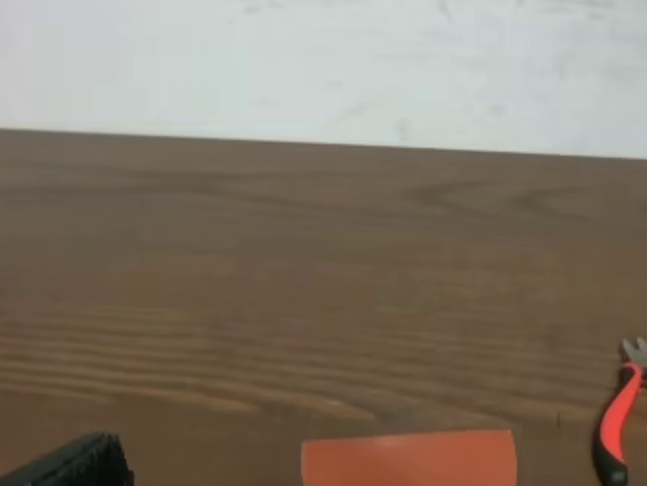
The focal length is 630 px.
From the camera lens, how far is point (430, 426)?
0.313 metres

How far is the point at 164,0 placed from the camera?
23.43 inches

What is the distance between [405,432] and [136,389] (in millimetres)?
146

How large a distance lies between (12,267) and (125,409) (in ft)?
0.597

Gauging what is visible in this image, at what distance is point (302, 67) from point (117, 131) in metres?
0.205

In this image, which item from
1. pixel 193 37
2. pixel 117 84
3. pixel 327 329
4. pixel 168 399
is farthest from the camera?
pixel 117 84

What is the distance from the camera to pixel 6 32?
0.650m

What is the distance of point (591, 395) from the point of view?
12.52 inches

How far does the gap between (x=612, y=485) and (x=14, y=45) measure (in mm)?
641

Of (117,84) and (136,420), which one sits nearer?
(136,420)

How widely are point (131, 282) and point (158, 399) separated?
0.119 meters

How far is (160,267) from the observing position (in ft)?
1.513

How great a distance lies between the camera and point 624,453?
28.3cm

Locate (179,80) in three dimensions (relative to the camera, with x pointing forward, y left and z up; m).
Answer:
(0.630, 0.131, 0.153)

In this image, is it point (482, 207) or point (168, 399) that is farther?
point (482, 207)

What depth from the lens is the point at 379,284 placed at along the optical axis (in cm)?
42.1

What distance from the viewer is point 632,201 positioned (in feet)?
1.614

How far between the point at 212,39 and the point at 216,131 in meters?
0.088

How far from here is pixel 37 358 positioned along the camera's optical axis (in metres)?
0.388

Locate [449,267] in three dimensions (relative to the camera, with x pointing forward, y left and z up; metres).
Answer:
(0.433, -0.088, -0.017)

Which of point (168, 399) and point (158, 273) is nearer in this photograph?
point (168, 399)

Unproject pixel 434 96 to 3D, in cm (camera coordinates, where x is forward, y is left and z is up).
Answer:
(57.5, -10.3, 13.5)

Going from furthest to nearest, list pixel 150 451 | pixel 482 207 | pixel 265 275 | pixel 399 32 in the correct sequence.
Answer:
pixel 399 32 → pixel 482 207 → pixel 265 275 → pixel 150 451
